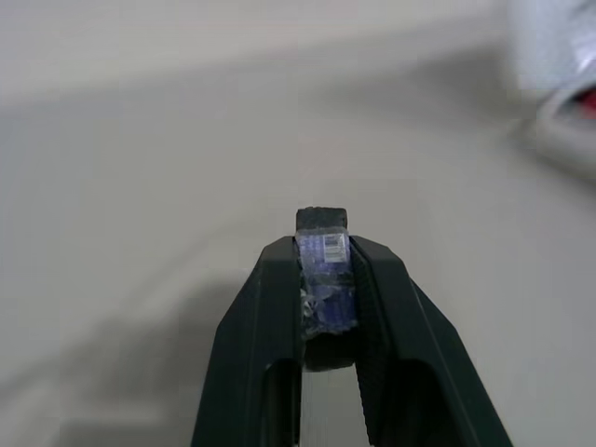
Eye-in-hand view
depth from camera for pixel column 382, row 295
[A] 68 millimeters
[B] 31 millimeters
A
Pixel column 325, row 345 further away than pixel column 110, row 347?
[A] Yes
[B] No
B
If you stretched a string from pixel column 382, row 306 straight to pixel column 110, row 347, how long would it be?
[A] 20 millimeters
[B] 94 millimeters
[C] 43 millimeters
B
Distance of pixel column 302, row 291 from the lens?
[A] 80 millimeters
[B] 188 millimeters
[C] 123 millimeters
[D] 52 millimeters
A
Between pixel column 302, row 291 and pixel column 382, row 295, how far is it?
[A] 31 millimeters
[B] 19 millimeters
B
